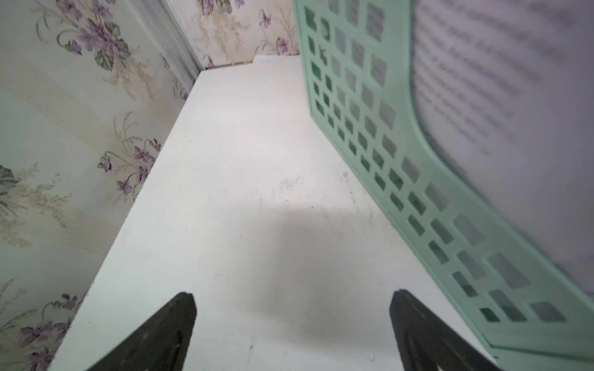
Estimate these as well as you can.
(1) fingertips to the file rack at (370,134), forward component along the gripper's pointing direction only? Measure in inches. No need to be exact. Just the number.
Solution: 3
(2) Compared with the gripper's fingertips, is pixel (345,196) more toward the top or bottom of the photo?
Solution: Top.
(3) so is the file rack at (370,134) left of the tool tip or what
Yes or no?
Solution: No.
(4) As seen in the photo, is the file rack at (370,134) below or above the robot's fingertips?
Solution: Above.
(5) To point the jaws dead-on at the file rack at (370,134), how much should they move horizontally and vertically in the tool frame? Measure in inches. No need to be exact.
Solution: right 2, up 2
